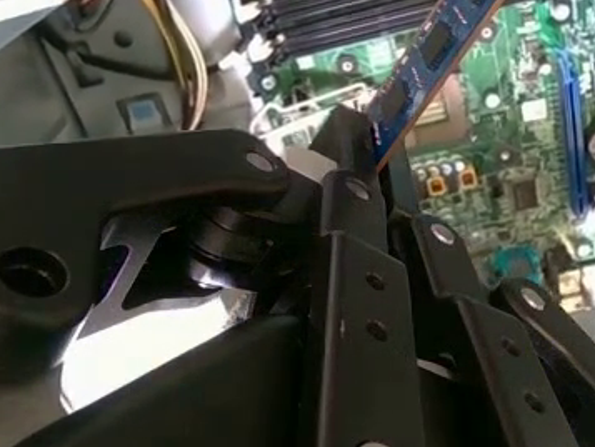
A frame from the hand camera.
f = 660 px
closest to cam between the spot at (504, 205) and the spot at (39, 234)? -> the spot at (39, 234)
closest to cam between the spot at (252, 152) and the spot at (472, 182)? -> the spot at (252, 152)
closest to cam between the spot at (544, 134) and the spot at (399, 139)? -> the spot at (399, 139)
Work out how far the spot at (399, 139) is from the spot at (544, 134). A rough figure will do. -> 253 mm
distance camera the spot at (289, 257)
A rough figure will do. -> 111 mm
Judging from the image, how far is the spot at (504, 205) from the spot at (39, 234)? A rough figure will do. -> 350 mm
